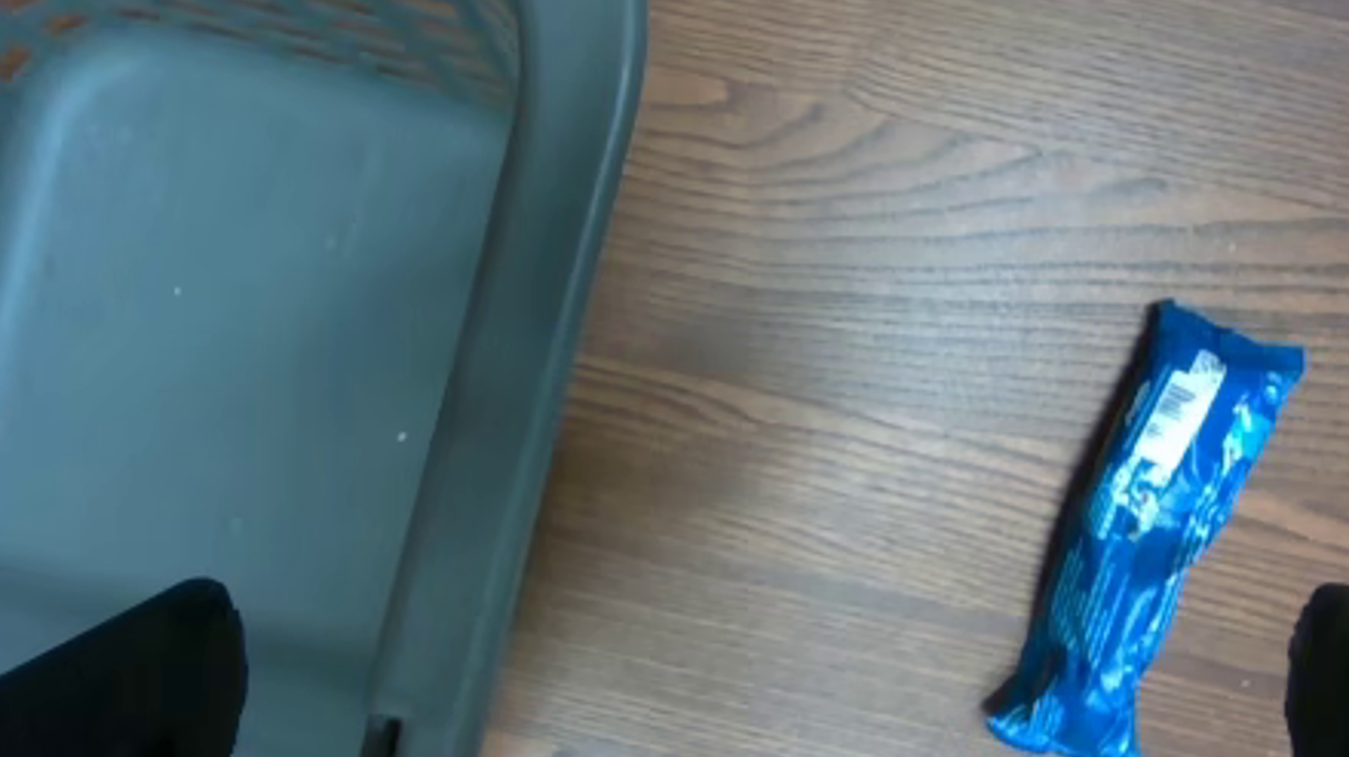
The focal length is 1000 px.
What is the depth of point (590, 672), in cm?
41.5
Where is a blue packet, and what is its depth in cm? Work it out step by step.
Location: (1148, 516)
Edge pixels: (1054, 753), (1226, 333)
Span in pixels = sqrt((1226 - 1054)**2 + (753 - 333)**2) = 454 px
Physical span ~ 18.0 cm
Distance from the camera = focal length * physical span / span in pixels = 1000 * 18.0 / 454 = 39.6 cm
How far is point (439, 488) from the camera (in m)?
0.131
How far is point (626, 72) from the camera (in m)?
0.134
